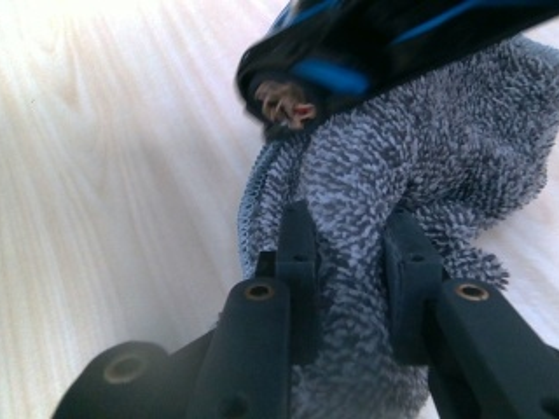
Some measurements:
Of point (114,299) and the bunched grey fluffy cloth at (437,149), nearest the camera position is the bunched grey fluffy cloth at (437,149).
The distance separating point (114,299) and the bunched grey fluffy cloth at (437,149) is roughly 6.1 inches.
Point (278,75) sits 3.7 inches from the camera.
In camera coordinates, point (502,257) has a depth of 5.7 inches.
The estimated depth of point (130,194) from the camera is 8.0 inches.
